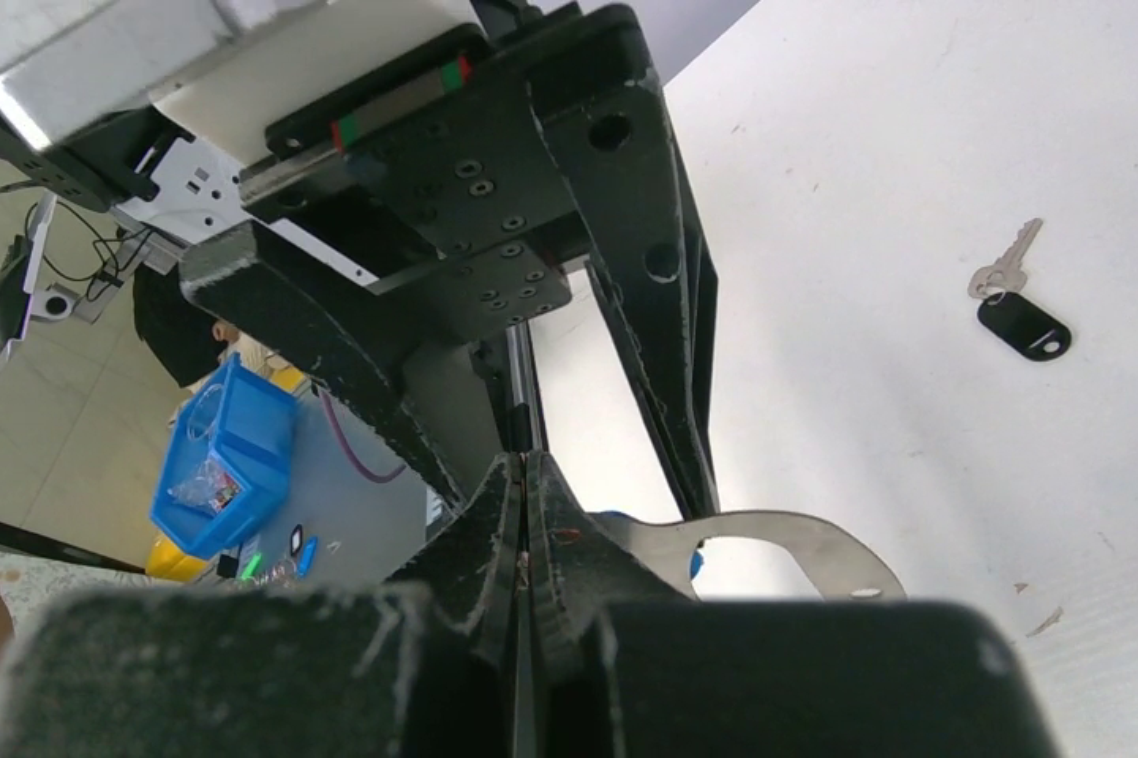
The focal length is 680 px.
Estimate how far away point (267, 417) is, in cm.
94.5
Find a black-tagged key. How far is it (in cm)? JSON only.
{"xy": [1012, 316], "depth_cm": 34.2}
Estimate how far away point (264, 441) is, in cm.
90.9
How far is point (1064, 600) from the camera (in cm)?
27.5
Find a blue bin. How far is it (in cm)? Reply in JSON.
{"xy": [236, 422], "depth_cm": 88.9}
